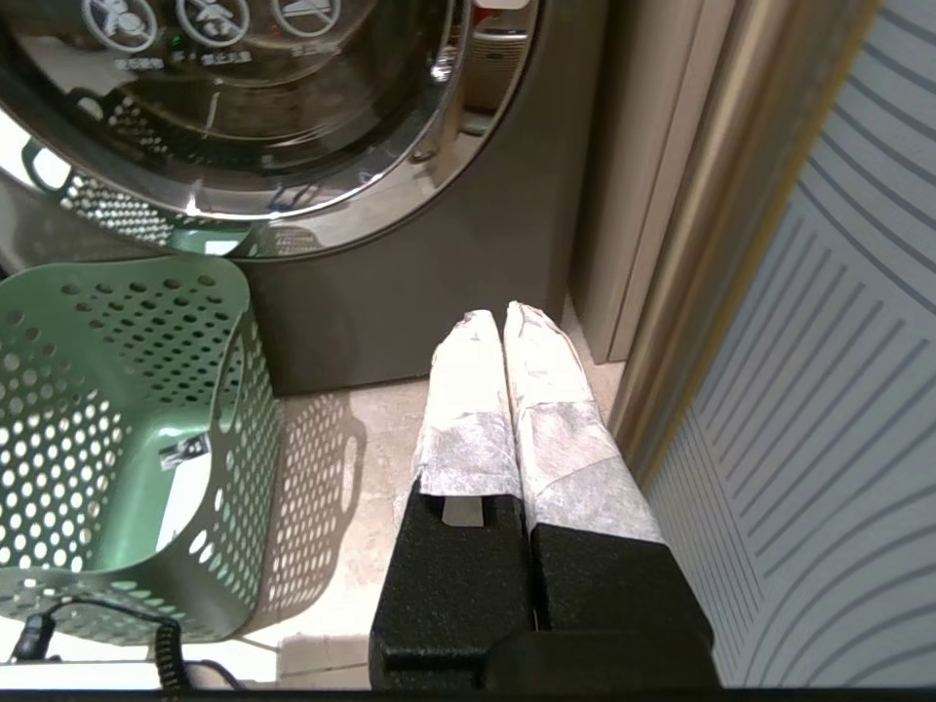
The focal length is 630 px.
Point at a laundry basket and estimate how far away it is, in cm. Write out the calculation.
Position in the image: (23, 513)
Edge pixels: (35, 611), (79, 264)
Size in pixels = sqrt((79 - 35)^2 + (611 - 264)^2) = 350 px
True size ≈ 36.4 cm
Distance = focal length * true size / size in pixels = 630 * 36.4 / 350 = 65.5 cm
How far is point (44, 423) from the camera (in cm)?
74.0
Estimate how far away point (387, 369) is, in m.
0.90
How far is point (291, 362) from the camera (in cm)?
87.7
